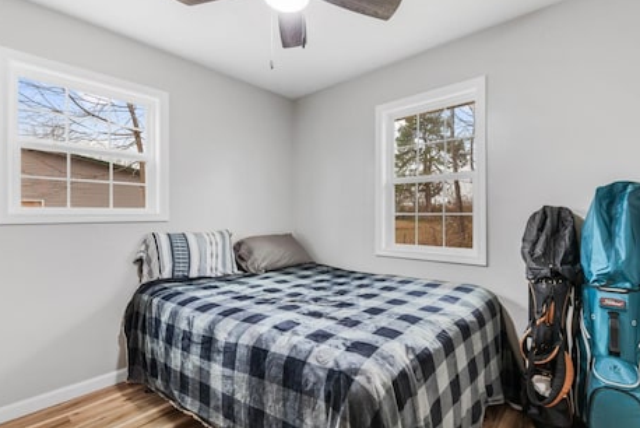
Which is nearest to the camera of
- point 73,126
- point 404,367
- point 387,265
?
point 404,367

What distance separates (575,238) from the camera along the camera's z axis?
1.83 meters

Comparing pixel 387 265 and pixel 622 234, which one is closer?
pixel 622 234

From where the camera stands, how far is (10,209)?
211cm

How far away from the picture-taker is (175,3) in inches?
84.2

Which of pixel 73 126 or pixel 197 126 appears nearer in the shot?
pixel 73 126

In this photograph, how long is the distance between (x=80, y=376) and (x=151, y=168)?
1492 mm

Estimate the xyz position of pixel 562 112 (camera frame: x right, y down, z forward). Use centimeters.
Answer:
(147, -61, 201)

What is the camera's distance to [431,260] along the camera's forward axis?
2.61 metres

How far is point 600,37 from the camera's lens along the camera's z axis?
1.87 meters

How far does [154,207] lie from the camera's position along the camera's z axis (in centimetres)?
273

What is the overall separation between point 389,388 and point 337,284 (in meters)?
1.37

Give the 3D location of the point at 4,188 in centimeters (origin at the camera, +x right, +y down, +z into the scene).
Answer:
(-180, -15, 208)

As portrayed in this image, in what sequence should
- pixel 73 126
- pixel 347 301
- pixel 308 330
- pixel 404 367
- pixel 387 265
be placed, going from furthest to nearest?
pixel 387 265 > pixel 73 126 > pixel 347 301 > pixel 308 330 > pixel 404 367

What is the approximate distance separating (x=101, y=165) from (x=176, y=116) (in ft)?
2.15

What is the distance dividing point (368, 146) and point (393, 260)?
1.03 meters

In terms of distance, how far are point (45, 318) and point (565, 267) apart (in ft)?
9.95

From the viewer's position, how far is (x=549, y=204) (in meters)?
2.03

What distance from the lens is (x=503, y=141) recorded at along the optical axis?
2.24m

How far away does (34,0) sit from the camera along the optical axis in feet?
7.05

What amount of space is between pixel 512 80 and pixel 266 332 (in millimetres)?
2160

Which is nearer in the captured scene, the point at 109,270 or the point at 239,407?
the point at 239,407

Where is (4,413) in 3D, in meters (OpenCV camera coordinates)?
(-1.78, 1.13, 2.06)
